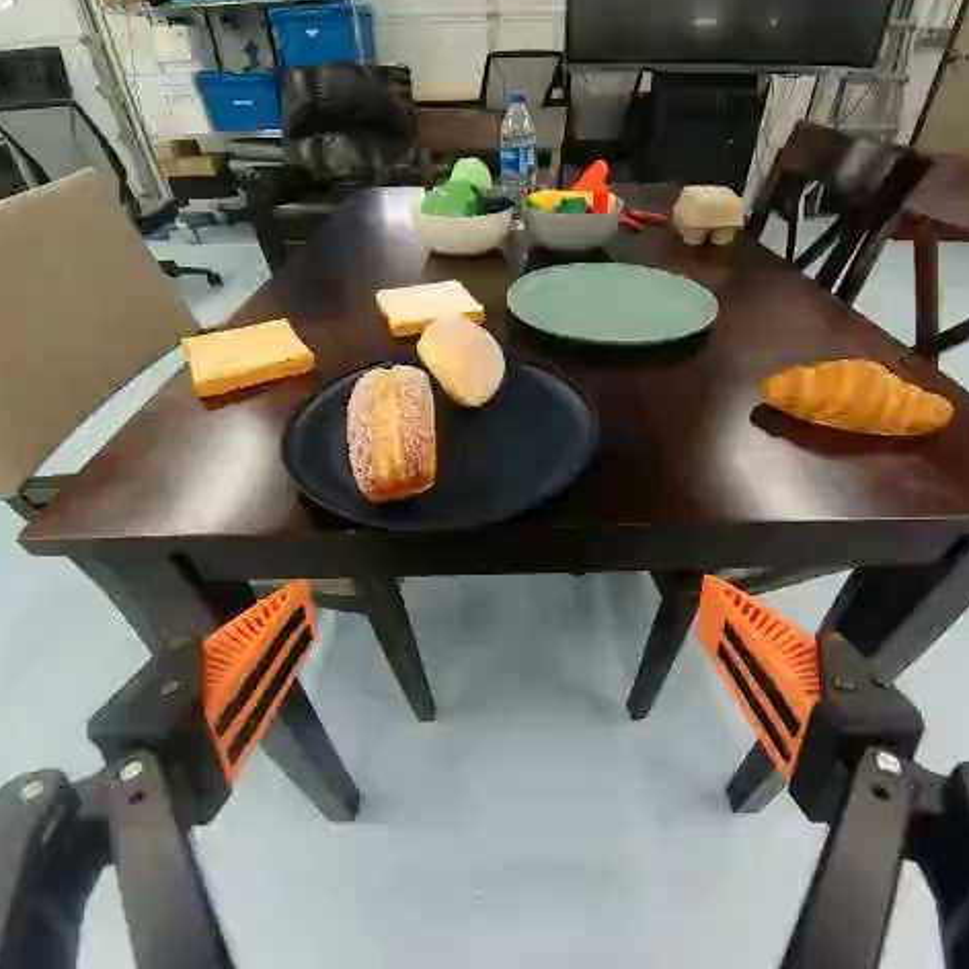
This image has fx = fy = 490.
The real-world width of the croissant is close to 5.7 centimetres.
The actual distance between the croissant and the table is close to 13.7 centimetres.
